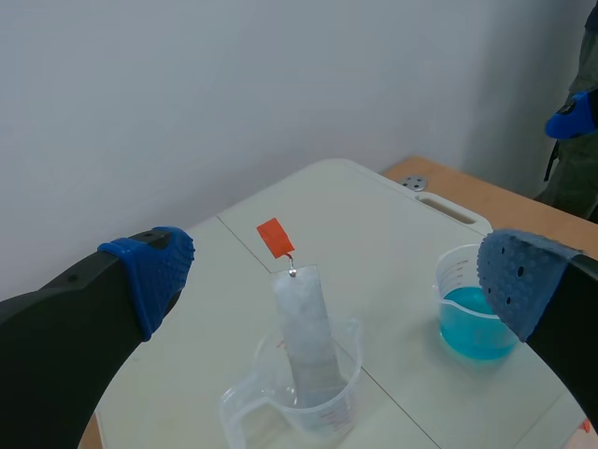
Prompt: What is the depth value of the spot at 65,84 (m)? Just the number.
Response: 0.544

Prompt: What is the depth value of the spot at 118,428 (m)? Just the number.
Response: 0.382

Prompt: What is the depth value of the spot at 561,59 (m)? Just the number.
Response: 1.297

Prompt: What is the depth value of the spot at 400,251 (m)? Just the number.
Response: 0.504

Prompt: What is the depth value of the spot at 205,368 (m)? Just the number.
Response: 0.420

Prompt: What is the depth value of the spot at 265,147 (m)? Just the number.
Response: 0.792

